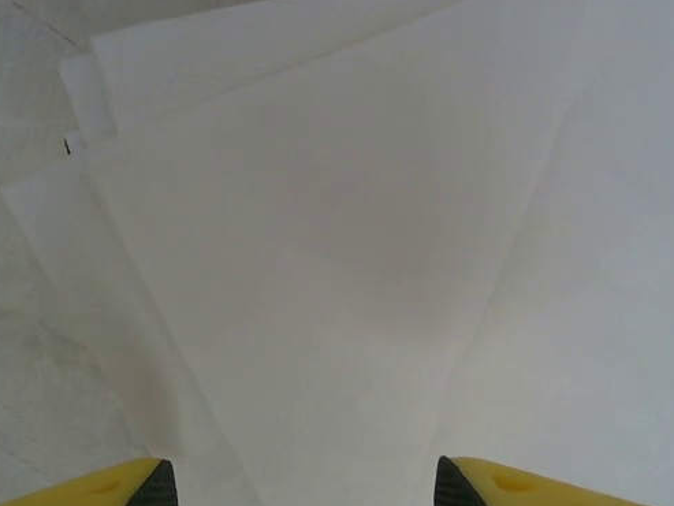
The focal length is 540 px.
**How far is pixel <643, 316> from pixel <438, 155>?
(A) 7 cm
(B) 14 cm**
A

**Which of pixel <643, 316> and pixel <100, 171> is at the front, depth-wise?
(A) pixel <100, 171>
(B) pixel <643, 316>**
A

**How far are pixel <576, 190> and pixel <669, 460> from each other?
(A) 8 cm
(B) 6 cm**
A

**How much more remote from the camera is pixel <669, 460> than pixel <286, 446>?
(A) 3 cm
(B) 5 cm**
B

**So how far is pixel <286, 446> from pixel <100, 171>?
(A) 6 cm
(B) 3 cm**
A

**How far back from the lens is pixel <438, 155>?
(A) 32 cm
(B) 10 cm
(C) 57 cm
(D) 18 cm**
B

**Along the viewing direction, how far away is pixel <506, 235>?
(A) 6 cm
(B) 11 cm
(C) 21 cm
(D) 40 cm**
B

